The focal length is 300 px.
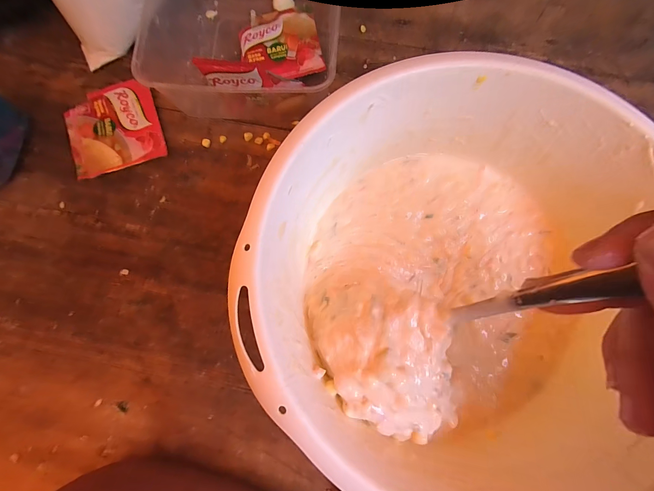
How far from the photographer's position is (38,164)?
27.3 centimetres

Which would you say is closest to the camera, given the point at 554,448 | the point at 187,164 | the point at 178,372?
the point at 554,448

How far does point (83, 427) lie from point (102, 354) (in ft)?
0.17

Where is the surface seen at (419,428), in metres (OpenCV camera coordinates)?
(0.049, 0.097, 0.158)

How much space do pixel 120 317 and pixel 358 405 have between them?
20.8 centimetres

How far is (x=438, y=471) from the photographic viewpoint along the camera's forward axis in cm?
14.9

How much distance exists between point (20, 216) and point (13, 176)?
0.127 ft

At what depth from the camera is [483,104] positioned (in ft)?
0.63

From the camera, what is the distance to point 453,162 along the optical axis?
0.23 meters

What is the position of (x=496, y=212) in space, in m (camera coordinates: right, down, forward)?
(0.130, -0.026, 0.227)

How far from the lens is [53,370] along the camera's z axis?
24.1 cm

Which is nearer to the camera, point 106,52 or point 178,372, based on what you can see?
point 178,372

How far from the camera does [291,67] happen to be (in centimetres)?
27.5

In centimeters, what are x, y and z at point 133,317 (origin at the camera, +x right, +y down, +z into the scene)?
(-15.7, 5.8, 24.7)

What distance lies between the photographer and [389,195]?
0.23m

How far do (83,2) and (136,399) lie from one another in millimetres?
328

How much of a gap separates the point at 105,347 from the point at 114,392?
0.04 metres

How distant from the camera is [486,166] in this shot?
0.23 meters

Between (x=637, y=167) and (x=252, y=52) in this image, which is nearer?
(x=637, y=167)

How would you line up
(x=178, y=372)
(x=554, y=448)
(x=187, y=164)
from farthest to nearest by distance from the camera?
(x=187, y=164) > (x=178, y=372) > (x=554, y=448)

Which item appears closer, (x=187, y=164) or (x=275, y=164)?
(x=275, y=164)

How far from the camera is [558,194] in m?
0.21

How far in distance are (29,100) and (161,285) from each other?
222 mm
